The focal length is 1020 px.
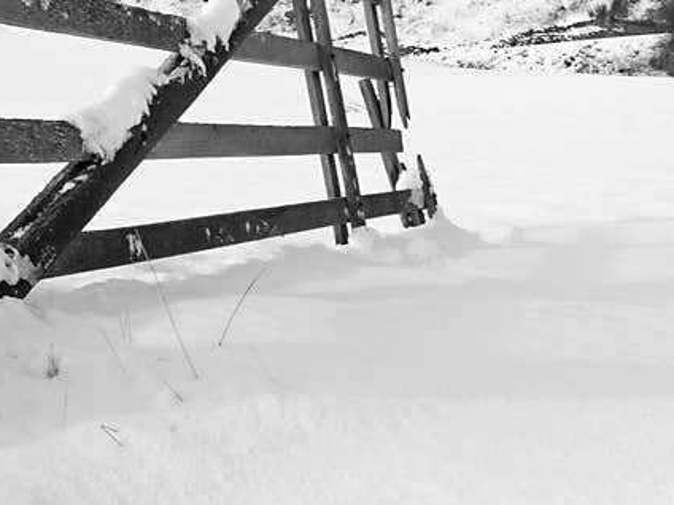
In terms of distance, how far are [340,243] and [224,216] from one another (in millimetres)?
972

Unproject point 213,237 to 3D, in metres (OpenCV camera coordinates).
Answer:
(-0.41, -0.05, 3.42)

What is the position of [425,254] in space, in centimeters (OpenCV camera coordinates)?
(36, 1, 413)

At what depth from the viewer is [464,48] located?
61.1ft

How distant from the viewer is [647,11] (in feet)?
57.8

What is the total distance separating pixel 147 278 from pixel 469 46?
16.1 m

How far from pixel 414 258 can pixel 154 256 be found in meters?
1.26

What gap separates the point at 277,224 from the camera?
383cm

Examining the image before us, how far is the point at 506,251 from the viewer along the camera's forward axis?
438cm

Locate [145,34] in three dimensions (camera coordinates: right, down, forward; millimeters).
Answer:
(-606, -696, 3238)

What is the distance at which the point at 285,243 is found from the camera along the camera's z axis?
4.18 metres

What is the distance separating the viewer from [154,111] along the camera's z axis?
10.3ft

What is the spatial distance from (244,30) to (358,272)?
0.96 meters

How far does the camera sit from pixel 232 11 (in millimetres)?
3600

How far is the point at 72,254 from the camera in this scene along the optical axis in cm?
283

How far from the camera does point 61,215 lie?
276cm

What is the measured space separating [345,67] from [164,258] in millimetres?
1762
